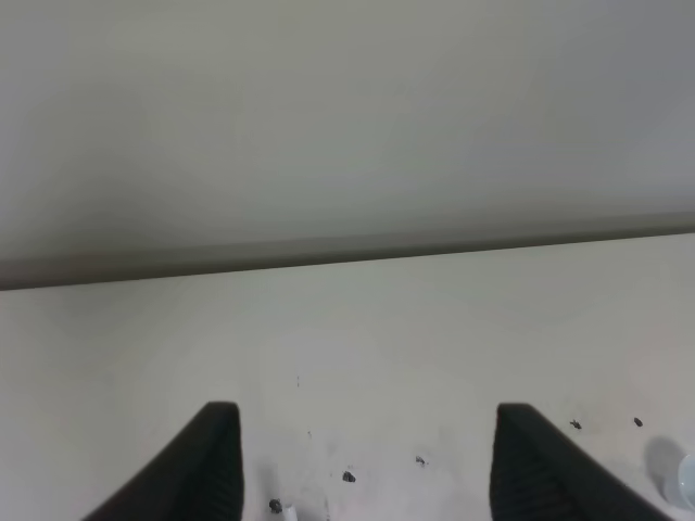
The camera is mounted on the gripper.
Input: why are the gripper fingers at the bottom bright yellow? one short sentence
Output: The gripper fingers are black, not bright yellow.
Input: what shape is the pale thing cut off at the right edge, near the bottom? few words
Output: Rounded, partly out of frame
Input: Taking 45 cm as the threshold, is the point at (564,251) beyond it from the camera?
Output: yes
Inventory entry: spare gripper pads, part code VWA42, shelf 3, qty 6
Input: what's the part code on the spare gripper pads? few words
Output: VWA42
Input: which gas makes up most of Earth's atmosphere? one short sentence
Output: Nitrogen makes up most of Earth's atmosphere.
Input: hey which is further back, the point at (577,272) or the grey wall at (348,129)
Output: the point at (577,272)
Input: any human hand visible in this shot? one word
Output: No
